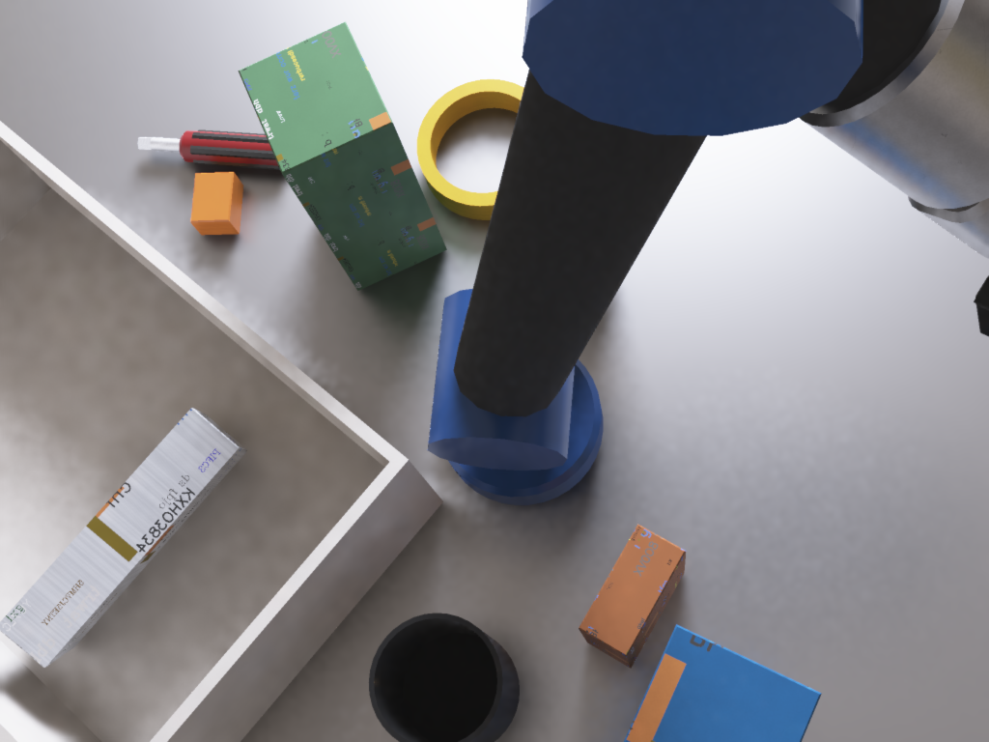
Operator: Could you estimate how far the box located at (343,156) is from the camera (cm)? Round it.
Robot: About 73 cm
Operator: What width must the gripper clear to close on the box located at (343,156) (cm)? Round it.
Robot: About 7 cm
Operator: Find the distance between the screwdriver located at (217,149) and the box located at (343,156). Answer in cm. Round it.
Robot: About 22 cm
